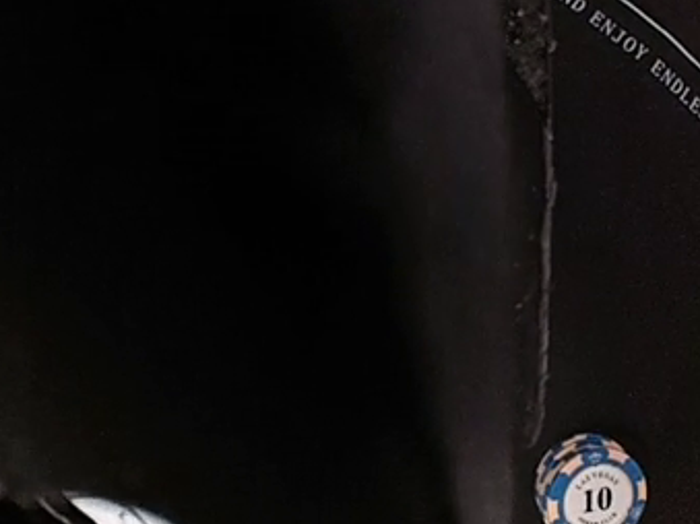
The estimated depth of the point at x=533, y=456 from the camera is 10.1 inches.
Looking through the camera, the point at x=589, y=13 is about 10.6 inches away.
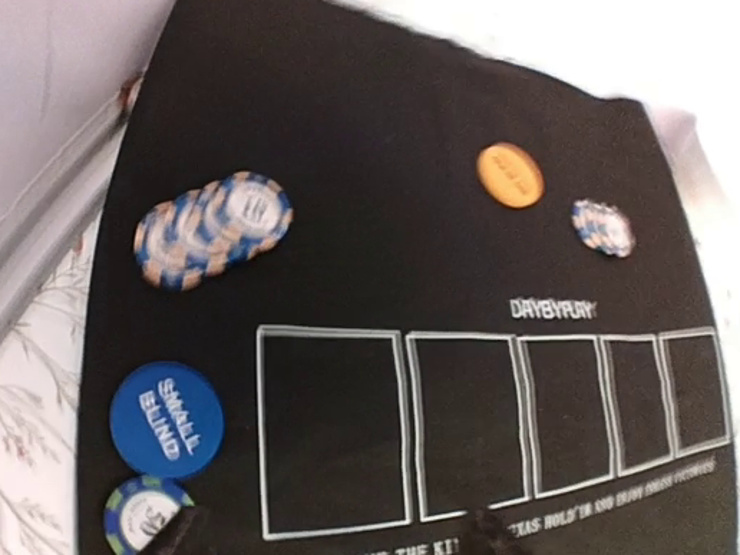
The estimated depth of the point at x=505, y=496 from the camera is 9.4 inches.
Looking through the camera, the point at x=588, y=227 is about 13.6 inches away.
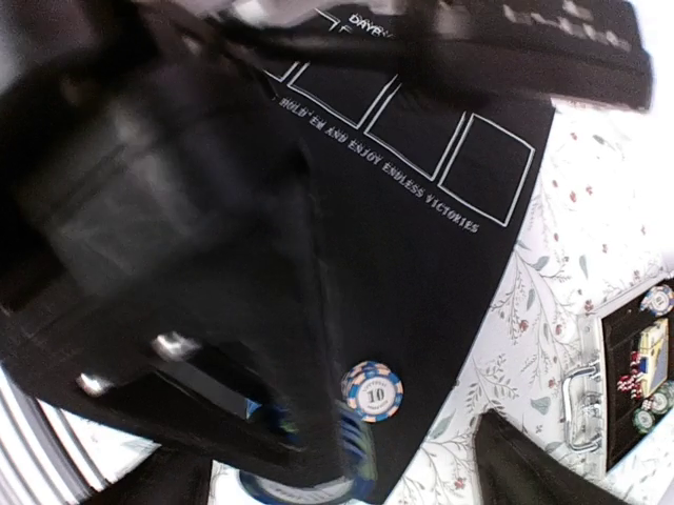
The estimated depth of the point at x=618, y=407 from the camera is 12.4 inches.
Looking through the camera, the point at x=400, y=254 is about 10.9 inches away.
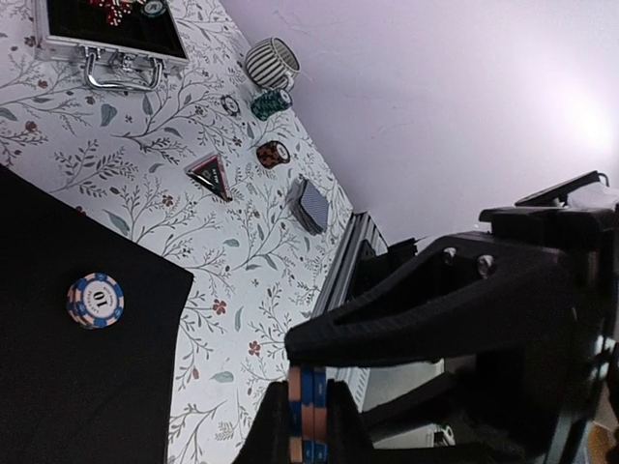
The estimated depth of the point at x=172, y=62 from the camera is 14.1 inches.
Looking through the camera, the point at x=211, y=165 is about 15.3 inches away.
